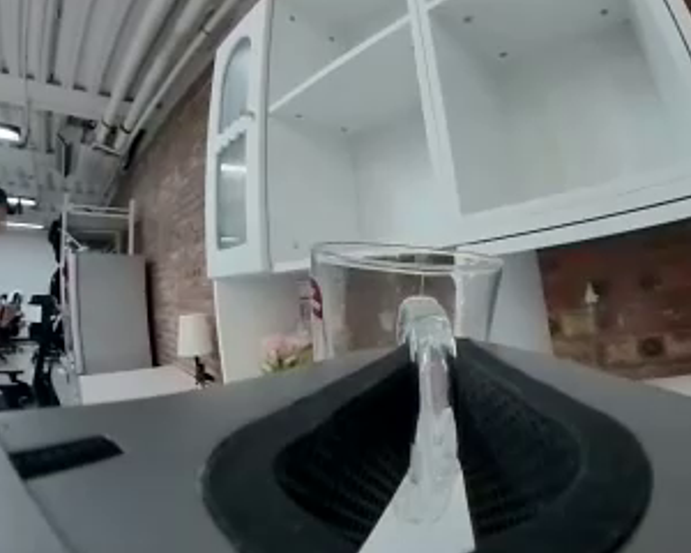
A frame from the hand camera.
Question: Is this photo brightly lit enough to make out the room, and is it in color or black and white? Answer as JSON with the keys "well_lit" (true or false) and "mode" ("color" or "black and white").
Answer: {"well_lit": true, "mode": "color"}

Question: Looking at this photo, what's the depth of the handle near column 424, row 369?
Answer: 112 millimeters

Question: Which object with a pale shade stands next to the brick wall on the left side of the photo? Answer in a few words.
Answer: a small table lamp

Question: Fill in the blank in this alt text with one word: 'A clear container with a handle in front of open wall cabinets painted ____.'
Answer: White

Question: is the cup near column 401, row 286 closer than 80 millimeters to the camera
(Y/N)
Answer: N

